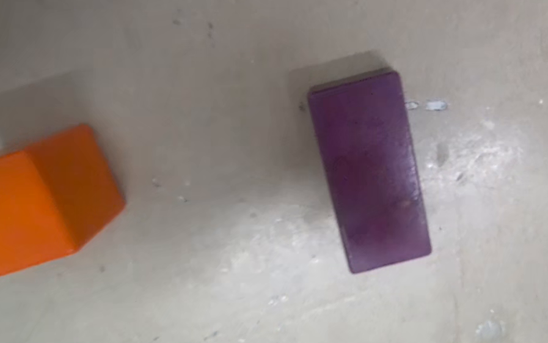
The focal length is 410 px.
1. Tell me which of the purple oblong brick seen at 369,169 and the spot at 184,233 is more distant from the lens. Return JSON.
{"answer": "spot at 184,233"}
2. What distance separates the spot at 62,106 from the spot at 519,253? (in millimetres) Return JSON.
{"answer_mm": 164}
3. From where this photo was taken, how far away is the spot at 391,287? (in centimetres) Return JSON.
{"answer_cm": 15.1}
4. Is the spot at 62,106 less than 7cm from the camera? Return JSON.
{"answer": false}
